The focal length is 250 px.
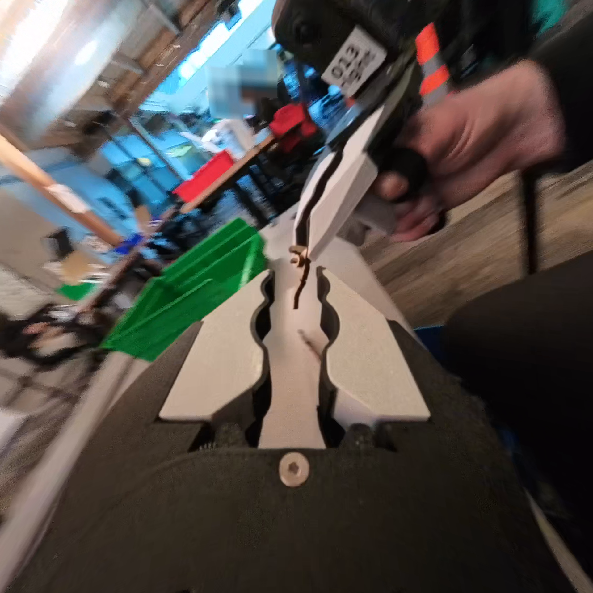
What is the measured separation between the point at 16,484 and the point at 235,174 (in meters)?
3.325

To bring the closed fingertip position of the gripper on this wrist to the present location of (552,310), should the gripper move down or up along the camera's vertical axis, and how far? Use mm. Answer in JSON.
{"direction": "down", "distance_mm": 30}

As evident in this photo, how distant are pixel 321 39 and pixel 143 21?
280.36 inches

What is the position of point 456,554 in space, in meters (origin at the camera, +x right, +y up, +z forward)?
(0.025, -0.041, 0.039)

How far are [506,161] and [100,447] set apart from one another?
28.1 centimetres

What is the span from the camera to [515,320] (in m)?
0.278

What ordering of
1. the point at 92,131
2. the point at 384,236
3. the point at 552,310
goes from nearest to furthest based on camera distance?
the point at 552,310 → the point at 384,236 → the point at 92,131

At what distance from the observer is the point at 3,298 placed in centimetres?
124.2

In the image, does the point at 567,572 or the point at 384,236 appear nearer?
the point at 567,572

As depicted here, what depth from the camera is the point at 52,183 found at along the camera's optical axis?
11.686 ft

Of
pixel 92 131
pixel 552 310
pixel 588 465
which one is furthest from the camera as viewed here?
pixel 92 131

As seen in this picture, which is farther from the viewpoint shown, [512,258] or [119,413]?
[512,258]

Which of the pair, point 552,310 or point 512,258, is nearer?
point 552,310

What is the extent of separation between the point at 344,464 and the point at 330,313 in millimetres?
57

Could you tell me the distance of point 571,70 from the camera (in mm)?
160

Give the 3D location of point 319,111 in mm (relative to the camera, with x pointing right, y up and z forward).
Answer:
(389, 3137, 4208)

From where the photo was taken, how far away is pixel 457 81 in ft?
6.662

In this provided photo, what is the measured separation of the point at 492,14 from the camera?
5.441 ft

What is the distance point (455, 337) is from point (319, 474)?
35.4 centimetres

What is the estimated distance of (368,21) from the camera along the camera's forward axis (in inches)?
6.39

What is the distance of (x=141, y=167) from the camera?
346.2 centimetres

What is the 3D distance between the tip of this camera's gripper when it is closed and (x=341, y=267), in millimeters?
222

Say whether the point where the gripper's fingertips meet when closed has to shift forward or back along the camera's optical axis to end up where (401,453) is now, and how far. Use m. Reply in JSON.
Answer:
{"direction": "back", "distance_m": 0.097}

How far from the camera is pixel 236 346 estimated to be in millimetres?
82

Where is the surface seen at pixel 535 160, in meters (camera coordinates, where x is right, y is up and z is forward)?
(0.185, 0.105, 0.192)

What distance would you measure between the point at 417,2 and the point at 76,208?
4.588 m

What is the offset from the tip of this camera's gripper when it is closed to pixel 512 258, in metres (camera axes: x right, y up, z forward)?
(0.819, 0.127, 0.792)
